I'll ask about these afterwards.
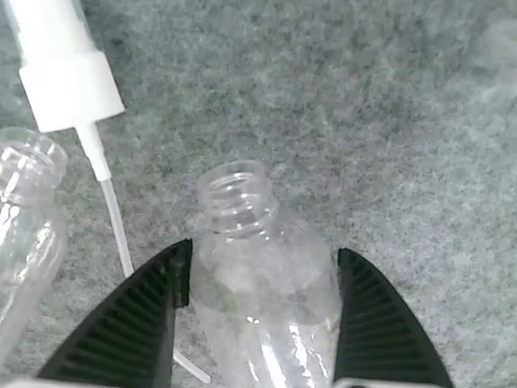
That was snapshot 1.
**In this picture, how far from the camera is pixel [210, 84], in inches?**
5.1 in

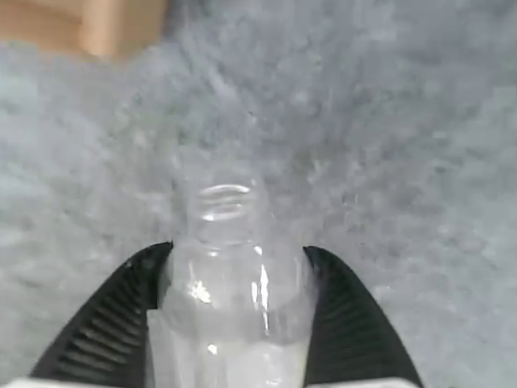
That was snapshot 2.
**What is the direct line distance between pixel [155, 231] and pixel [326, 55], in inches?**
3.8 in

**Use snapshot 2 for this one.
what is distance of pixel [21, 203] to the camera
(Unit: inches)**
6.7 in

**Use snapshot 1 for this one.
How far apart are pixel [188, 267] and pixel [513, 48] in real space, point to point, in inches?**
4.6 in

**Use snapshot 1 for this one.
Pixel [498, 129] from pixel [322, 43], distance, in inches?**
2.5 in

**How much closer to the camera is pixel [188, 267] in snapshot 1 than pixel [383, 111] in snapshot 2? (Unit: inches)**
1.1 in

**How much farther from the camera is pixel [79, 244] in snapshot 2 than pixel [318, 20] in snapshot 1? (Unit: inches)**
2.2 in

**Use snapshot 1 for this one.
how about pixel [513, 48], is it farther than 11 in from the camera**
nope

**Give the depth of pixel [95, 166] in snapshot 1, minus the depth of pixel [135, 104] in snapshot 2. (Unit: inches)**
-1.1 in

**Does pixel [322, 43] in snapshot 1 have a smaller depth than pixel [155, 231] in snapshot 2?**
yep

